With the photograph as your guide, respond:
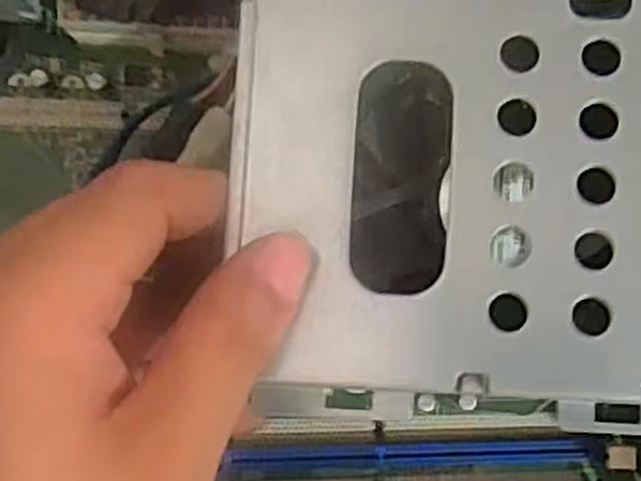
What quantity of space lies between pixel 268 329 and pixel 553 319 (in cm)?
6.6

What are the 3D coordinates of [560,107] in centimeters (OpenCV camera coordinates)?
(5.8, -3.2, 20.1)

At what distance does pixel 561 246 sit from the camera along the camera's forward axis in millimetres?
194

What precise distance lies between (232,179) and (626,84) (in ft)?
0.322

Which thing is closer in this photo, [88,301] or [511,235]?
[88,301]

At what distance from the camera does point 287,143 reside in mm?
210

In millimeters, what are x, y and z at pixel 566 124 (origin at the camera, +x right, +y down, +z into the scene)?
(60, -28, 200)

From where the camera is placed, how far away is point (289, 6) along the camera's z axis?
215mm

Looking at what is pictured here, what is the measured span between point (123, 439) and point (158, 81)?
0.148 metres

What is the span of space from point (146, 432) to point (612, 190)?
0.392 ft

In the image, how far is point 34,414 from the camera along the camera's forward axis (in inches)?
6.52

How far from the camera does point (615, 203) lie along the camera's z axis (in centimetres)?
19.5

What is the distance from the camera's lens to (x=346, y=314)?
0.654ft

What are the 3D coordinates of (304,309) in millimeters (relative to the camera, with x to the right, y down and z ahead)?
(-3, 17, 200)

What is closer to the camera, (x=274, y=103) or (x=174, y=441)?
(x=174, y=441)

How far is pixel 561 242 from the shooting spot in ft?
0.638

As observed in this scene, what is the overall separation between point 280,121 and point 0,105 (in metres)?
0.117

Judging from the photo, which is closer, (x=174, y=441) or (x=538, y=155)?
(x=174, y=441)

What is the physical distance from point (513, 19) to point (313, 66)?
50 millimetres

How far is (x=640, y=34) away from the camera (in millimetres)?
201

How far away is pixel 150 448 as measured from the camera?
173 mm
